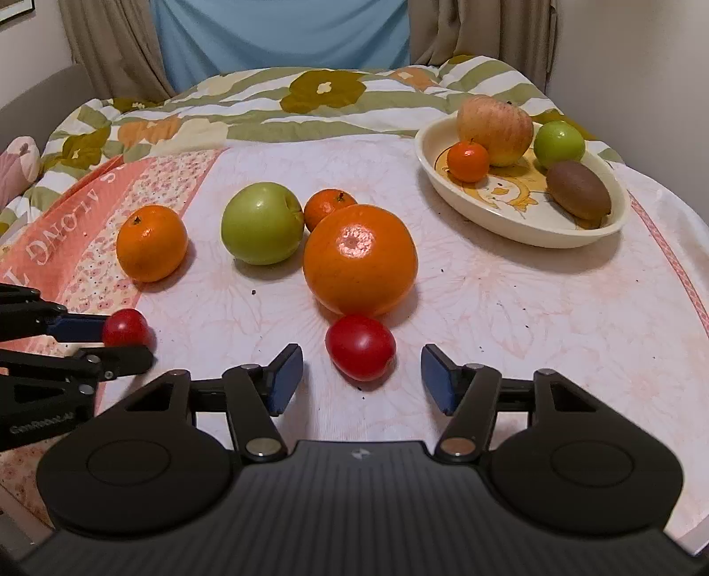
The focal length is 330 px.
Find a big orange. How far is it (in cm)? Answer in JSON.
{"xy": [360, 261], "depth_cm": 16.0}
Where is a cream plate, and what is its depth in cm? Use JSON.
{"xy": [510, 203], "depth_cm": 24.5}
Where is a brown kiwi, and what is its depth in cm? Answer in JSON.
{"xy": [574, 187], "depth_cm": 21.6}
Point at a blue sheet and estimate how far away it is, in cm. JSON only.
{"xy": [205, 39], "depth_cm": 110.1}
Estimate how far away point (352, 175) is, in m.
0.284
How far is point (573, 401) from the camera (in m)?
0.071
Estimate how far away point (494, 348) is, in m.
0.169
